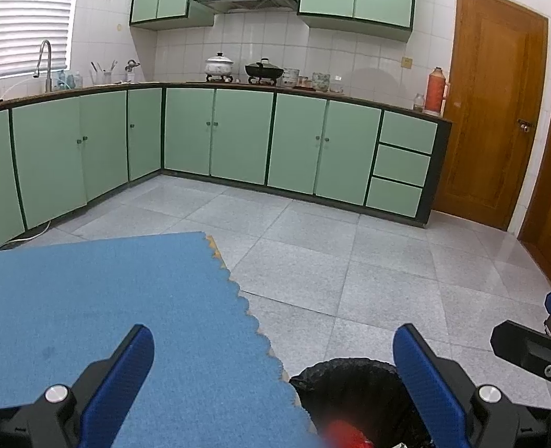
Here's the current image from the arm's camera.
<question>Find the depth of the trash bin seen at (x=324, y=382). Reply in plain English.</question>
<answer>Approximately 58 cm.</answer>
<question>Tell me the distance between the camera and the grey tiled floor seen at (x=324, y=257). Reply in plain English.</question>
<answer>Estimated at 161 cm.</answer>
<question>Work out whether the surface at (x=397, y=118) or the surface at (x=32, y=217) is the more distant one. Reply in plain English.</question>
<answer>Looks like the surface at (x=397, y=118).</answer>
<question>What's the depth to the surface at (x=308, y=37)? Reply in plain English.</question>
<answer>Somewhere near 232 cm.</answer>
<question>Looking at this photo, what's the depth of the surface at (x=108, y=277)? Reply in plain English.</question>
<answer>About 44 cm.</answer>
<question>How much more distant from the viewpoint is the surface at (x=90, y=144) than the surface at (x=252, y=434)? Reply in plain English.</question>
<answer>About 146 cm.</answer>
<question>How far back from the lens is the surface at (x=221, y=60)? Reply in plain English.</question>
<answer>Approximately 230 cm.</answer>
<question>Report the point-to-point distance between the trash bin seen at (x=324, y=382) and the grey tiled floor seen at (x=324, y=257). Reply in plain English.</question>
<answer>Straight line: 105 cm.</answer>
